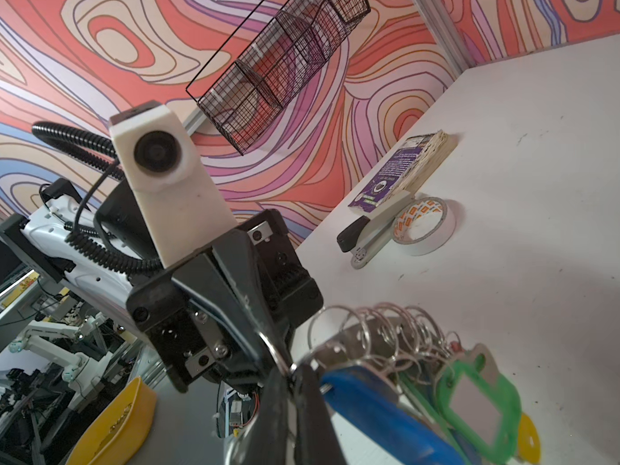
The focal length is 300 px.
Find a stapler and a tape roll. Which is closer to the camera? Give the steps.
Stapler: pixel (367, 235), depth: about 50.1 cm
Tape roll: pixel (424, 225), depth: about 45.0 cm
Depths: 45.0 < 50.1
Closer to the camera: tape roll
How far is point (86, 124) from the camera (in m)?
0.649
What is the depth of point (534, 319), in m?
0.280
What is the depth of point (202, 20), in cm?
64.1
